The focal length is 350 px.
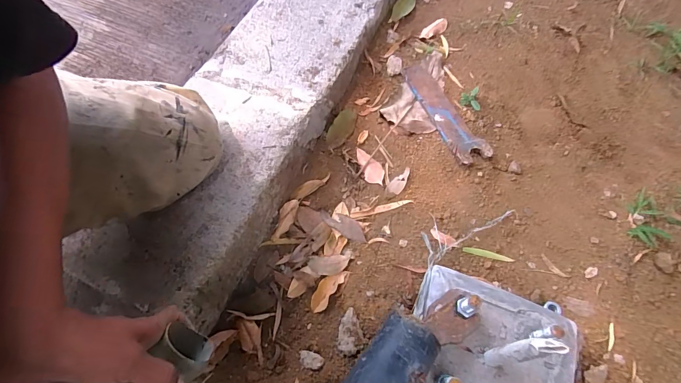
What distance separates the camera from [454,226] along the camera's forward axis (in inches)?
23.71

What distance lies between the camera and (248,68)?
666mm

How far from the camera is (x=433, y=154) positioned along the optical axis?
0.653 metres

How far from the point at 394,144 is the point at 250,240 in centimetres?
32.1

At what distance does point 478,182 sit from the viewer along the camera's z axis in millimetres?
625

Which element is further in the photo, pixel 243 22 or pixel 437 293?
pixel 243 22

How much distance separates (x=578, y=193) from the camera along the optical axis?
0.627m

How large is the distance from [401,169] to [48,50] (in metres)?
0.513

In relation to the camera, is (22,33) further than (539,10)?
No

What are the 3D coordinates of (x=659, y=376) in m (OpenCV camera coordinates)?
(0.473, 0.274, 0.519)

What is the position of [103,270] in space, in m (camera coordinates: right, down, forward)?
(-0.336, 0.111, 0.496)

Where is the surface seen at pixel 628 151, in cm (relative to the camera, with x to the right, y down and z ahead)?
(54.8, -7.6, 66.6)

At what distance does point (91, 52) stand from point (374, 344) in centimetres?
83.9

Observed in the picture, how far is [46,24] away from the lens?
265mm

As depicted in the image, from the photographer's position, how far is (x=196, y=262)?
488mm

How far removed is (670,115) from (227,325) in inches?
36.31

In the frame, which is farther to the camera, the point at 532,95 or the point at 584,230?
the point at 532,95

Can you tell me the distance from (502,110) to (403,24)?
290 millimetres

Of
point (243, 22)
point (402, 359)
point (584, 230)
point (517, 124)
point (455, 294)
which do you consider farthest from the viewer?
point (243, 22)

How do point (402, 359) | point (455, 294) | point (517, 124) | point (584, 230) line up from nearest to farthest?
point (402, 359) < point (455, 294) < point (584, 230) < point (517, 124)

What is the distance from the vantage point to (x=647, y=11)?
2.686 ft

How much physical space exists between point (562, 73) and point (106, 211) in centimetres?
85.3

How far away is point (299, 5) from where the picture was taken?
0.747 meters
